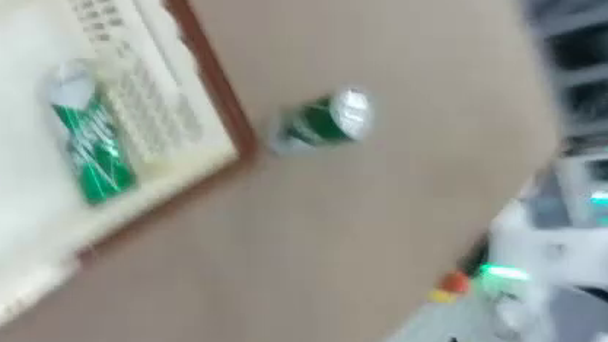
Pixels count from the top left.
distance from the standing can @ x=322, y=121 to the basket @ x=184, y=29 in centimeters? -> 21.3
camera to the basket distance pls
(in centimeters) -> 33.3
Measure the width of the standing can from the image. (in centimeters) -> 5.0
